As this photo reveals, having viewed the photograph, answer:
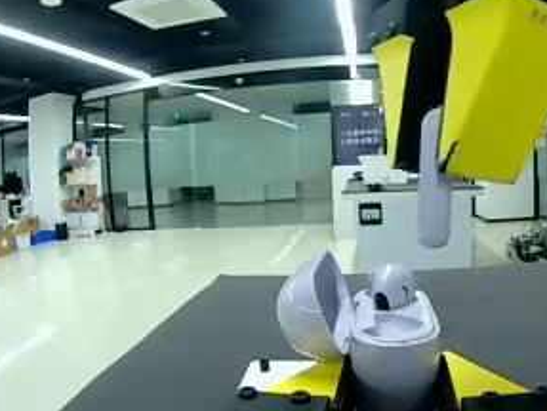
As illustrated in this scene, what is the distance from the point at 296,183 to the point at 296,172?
145mm

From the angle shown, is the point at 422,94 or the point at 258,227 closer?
the point at 422,94

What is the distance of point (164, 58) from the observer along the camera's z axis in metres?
5.114

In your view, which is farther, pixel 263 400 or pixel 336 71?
pixel 336 71

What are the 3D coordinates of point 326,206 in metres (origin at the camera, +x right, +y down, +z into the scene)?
(0.667, 0.012, 4.997)

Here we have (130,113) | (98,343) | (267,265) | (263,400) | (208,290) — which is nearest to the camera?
(263,400)

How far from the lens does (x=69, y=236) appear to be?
5437mm

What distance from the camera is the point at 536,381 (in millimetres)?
298

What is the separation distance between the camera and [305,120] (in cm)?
507.8

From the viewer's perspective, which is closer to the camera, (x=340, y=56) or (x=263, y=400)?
(x=263, y=400)

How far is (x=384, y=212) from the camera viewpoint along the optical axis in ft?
8.665

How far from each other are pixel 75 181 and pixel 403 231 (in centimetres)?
475.4

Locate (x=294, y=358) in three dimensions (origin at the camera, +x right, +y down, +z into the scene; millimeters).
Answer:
(17, 179, 450)

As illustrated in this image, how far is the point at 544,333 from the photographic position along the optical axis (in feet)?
1.281

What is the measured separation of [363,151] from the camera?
4.453m

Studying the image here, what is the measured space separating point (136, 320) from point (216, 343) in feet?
7.083

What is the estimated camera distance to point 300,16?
157.86 inches

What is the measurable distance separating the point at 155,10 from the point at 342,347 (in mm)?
3879

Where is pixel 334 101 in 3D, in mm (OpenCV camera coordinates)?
(738, -1323, 4979)

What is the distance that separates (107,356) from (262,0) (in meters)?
3.360

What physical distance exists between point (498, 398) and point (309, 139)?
16.709 ft

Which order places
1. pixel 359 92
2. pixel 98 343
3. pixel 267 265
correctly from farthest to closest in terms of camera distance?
1. pixel 359 92
2. pixel 267 265
3. pixel 98 343

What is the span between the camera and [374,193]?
103.97 inches
